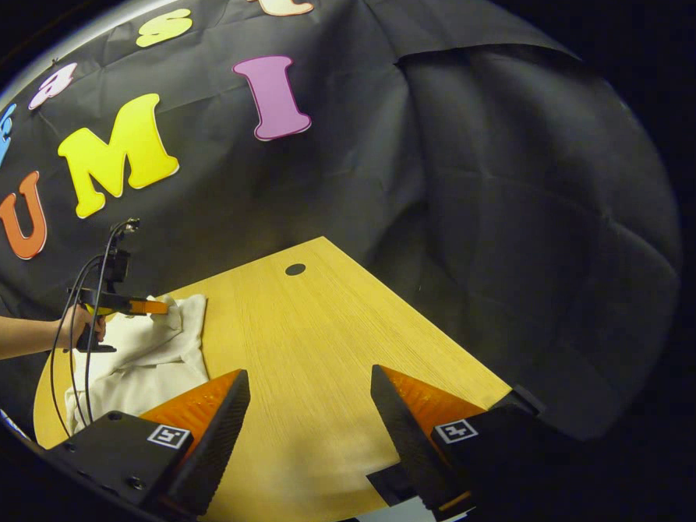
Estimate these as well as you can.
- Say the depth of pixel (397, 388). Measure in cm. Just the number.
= 12
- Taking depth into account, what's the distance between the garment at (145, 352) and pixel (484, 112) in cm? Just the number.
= 102
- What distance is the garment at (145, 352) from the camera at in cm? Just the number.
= 37
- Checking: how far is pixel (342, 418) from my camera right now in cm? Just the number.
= 27
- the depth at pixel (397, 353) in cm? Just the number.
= 36
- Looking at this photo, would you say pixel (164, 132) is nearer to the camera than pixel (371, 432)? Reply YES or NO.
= NO
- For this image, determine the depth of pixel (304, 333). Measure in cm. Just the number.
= 43
